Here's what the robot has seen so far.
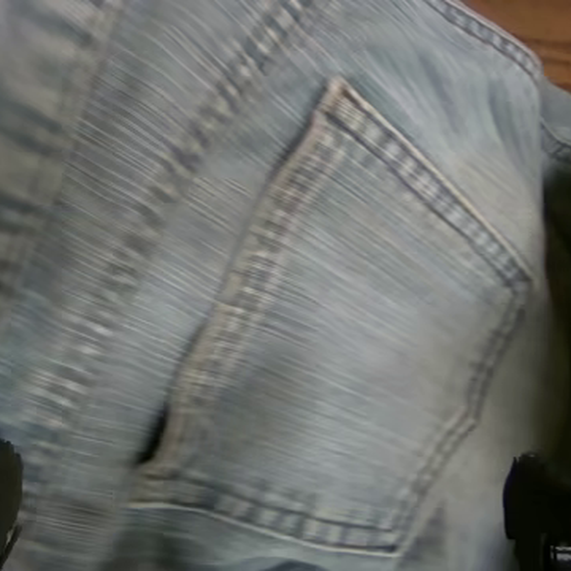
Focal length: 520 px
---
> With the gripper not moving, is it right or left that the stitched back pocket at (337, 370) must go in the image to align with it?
left
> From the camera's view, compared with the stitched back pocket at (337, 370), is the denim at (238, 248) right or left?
left
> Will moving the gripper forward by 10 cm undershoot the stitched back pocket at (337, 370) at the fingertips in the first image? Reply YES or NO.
NO
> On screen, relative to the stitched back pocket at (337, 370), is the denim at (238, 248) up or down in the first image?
up
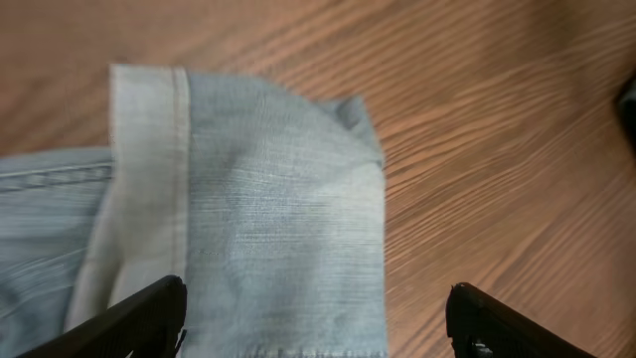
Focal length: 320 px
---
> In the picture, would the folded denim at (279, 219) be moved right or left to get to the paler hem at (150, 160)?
left
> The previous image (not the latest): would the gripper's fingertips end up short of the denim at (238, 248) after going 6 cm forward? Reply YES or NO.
YES
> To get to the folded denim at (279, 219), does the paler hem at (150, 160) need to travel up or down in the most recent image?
down
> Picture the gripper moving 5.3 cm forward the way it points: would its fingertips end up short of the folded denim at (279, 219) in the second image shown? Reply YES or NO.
YES
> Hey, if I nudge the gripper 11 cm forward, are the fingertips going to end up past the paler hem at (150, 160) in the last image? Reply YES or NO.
YES
